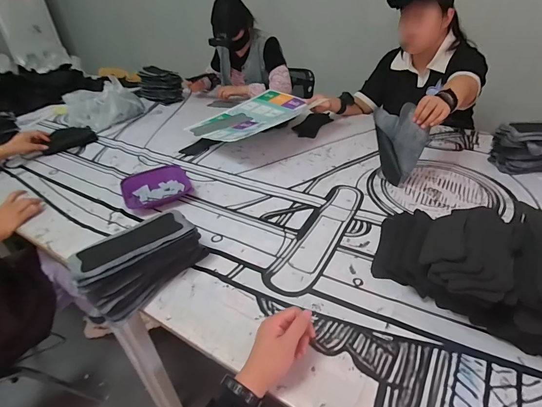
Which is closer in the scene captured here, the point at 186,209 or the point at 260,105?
the point at 186,209

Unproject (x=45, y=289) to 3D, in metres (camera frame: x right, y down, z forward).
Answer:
(-0.736, 0.279, 1.039)

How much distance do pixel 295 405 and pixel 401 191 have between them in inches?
25.91

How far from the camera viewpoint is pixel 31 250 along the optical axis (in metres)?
1.144

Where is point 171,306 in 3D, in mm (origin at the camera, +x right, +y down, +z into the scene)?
(-200, 206, 642)

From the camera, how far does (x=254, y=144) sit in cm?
125.4

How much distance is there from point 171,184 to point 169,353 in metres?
0.666

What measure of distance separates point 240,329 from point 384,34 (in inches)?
90.50

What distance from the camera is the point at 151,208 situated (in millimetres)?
943

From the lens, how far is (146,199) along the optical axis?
3.187ft

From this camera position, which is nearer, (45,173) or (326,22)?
(45,173)

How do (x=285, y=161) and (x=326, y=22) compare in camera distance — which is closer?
(x=285, y=161)

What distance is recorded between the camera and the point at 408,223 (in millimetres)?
716

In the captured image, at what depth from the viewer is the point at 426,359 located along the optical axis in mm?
522

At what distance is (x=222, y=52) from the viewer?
1.882m

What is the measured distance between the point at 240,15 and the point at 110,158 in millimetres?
1052

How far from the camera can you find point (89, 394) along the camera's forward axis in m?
1.353

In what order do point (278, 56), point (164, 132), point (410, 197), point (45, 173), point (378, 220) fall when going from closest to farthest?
1. point (378, 220)
2. point (410, 197)
3. point (45, 173)
4. point (164, 132)
5. point (278, 56)

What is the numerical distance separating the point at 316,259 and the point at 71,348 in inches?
51.11

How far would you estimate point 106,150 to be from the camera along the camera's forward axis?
1.314m

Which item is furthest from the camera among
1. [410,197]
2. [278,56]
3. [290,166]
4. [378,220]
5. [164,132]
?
[278,56]

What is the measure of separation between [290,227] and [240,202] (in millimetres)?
184

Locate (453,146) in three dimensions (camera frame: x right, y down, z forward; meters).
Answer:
(0.667, -0.208, 1.167)
